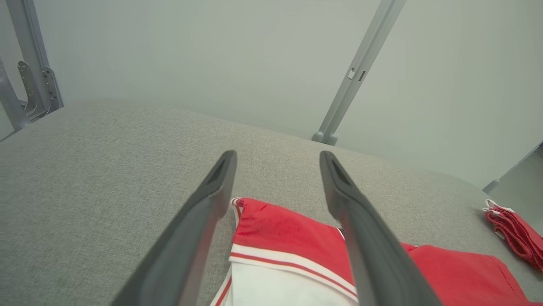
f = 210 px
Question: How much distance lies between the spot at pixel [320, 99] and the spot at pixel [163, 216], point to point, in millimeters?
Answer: 542 mm

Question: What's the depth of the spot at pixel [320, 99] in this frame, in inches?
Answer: 25 in

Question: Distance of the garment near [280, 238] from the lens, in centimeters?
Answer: 23 cm

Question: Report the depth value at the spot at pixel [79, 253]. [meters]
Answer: 0.18 m

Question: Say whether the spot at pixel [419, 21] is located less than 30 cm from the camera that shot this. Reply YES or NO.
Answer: NO

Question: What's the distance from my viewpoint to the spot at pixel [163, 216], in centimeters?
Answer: 23 cm

